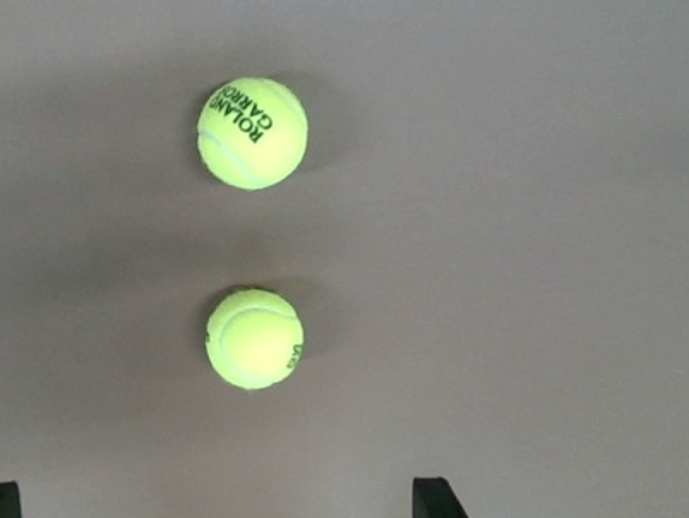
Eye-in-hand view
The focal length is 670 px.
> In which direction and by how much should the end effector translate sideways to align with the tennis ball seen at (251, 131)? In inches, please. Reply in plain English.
Centering the tool tip on the tennis ball seen at (251, 131) calls for a sideways translation of 0.3in to the right.
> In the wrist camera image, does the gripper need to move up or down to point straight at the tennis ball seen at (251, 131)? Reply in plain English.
In the camera picture, the vertical way to aim at the tennis ball seen at (251, 131) is up.
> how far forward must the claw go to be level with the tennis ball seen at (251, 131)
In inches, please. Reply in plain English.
Along the gripper's pointing direction, the tennis ball seen at (251, 131) lies ahead of the fingertips by 9.0in.
